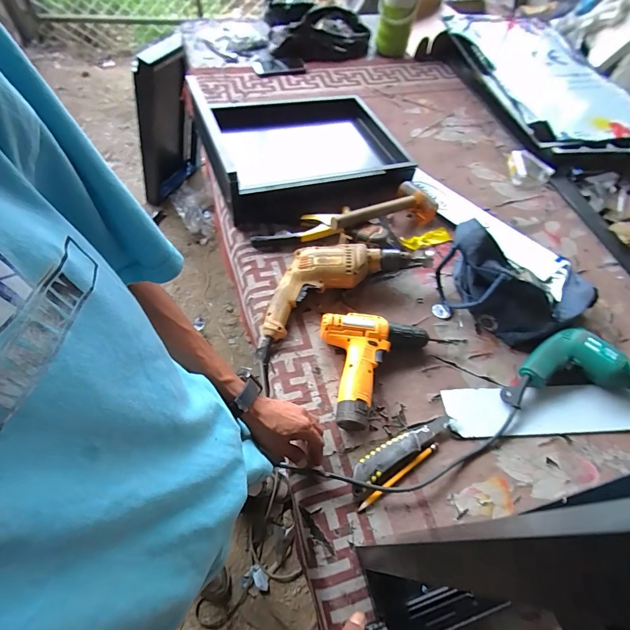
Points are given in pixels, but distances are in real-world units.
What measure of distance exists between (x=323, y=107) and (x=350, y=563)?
1018mm

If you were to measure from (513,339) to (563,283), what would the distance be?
16.0 cm

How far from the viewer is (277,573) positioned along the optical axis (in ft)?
3.440

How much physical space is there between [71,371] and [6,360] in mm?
35

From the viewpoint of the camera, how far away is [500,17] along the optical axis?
1.184m

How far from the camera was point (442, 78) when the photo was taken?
4.100ft

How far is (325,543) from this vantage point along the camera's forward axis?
0.482m

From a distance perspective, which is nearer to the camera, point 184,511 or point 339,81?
point 184,511

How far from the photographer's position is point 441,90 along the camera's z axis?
1193 mm

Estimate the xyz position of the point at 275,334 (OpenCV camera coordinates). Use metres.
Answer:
(-0.070, 0.034, 0.631)

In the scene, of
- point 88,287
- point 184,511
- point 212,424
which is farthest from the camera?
point 212,424

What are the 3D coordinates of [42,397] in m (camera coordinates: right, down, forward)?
(-0.138, 0.042, 0.181)

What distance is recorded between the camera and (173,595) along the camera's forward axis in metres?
0.279

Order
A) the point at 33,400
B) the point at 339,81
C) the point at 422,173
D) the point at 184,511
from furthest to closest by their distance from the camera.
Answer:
1. the point at 339,81
2. the point at 422,173
3. the point at 184,511
4. the point at 33,400

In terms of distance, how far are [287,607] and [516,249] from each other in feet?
3.681

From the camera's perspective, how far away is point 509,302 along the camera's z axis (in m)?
0.651

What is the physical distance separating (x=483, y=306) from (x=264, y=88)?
0.968 m

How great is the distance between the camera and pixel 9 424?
0.168 meters

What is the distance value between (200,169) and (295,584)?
1.987m

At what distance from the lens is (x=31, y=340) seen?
0.568 feet

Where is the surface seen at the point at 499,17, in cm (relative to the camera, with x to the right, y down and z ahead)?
(61.2, -98.7, 118.7)

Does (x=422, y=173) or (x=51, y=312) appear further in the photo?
(x=422, y=173)

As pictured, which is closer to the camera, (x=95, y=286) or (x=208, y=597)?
(x=95, y=286)
